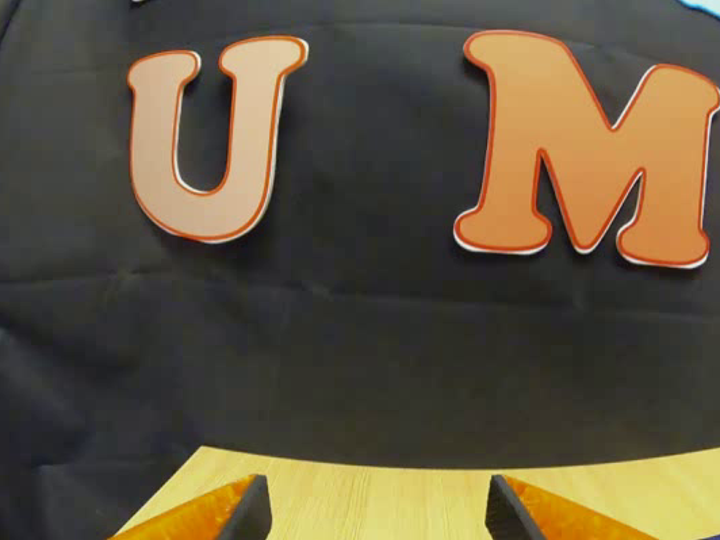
Depth of point (558, 395) from the viewer (millimeters)? Use a full sentence.
The range from the camera to point (558, 395) is 157 mm.
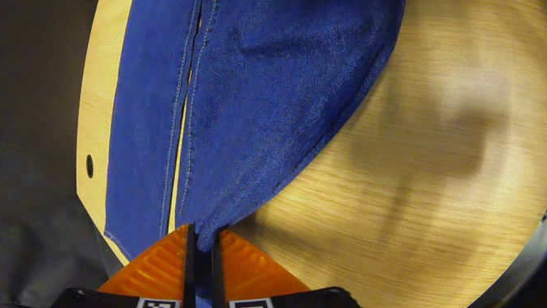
Depth of point (48, 214) from the viewer (millimeters)? Use a full sentence.
The range from the camera to point (48, 214) is 552 mm.
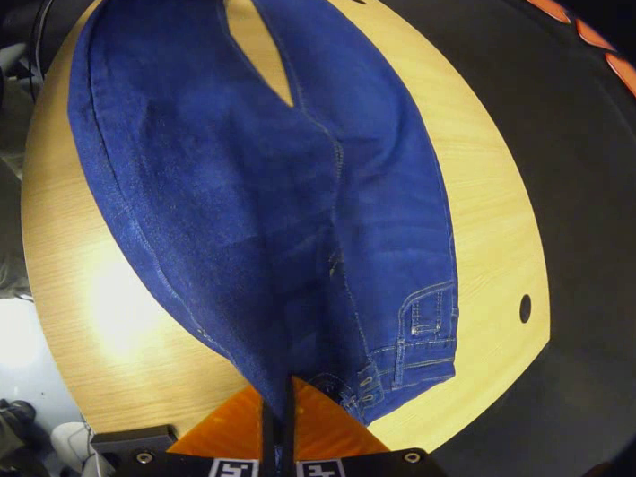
Depth of point (518, 293) from the viewer (millimeters)? Use a full sentence.
The range from the camera to point (518, 293) is 381 mm.
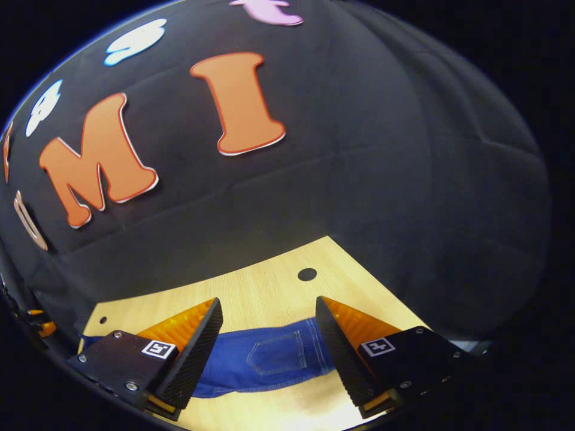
Depth of point (326, 257) from the viewer (millimeters)? Use a full sentence.
The range from the camera to point (326, 257) is 447 mm.
